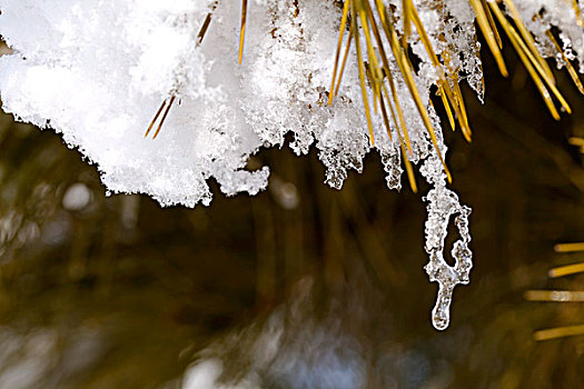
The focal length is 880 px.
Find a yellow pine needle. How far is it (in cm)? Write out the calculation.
Position in the image: (401, 141)
Edges: (383, 86), (416, 192)
Size in the image = sqrt((416 - 383)^2 + (192 - 86)^2) = 111 px
Physical size ≈ 2.4 cm
Depth = focal length * physical size / size in the image = 880 * 2.4 / 111 = 19.0 cm
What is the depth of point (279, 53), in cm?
20.0
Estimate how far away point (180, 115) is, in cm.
20.6
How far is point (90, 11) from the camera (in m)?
0.196
